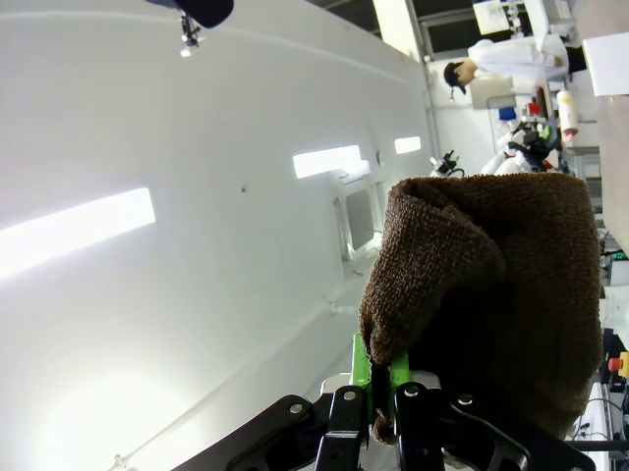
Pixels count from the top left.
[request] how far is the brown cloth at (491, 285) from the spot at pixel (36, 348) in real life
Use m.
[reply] My estimate is 1.61 m.
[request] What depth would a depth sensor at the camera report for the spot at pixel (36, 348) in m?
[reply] Maybe 1.13 m.
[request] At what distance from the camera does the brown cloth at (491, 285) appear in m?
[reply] Maybe 0.11 m.
